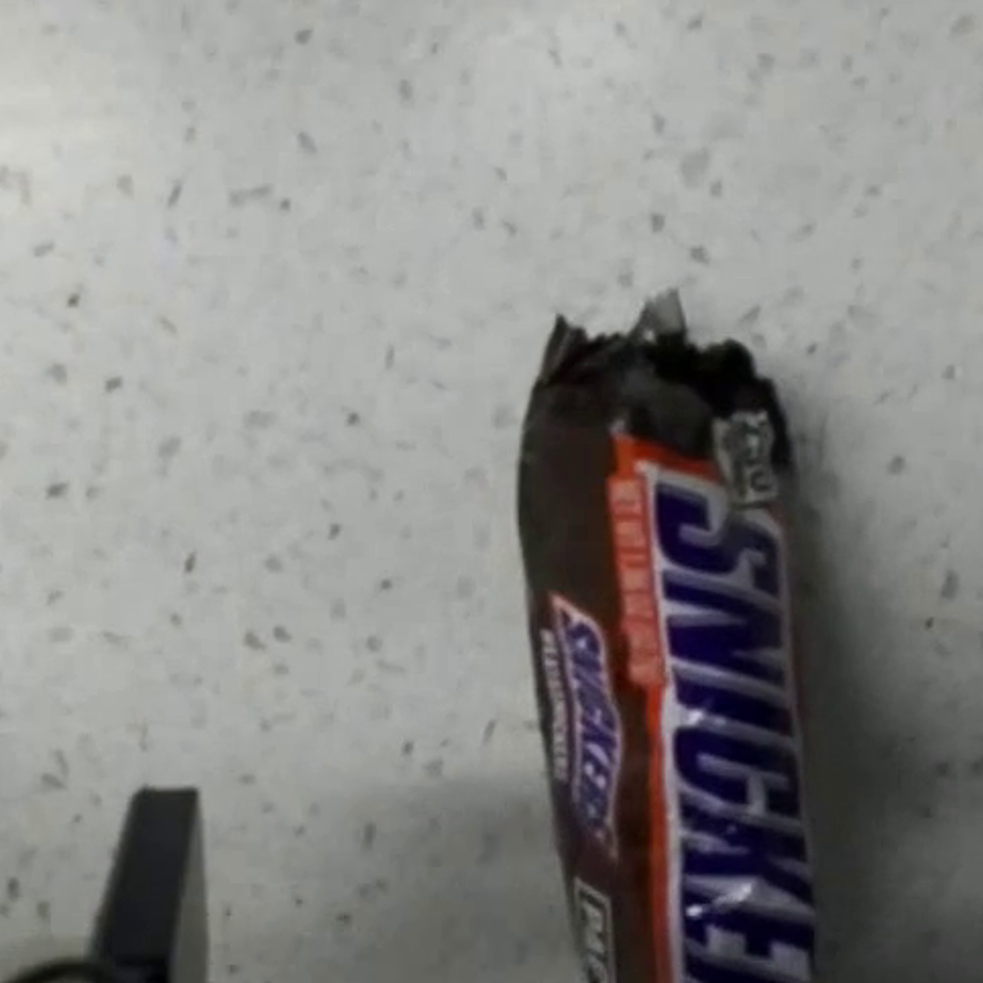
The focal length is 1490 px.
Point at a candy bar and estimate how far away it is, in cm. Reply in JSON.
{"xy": [709, 731], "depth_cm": 16.5}
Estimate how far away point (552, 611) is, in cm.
17.9
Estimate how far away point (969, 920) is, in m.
0.195
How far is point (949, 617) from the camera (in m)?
0.189
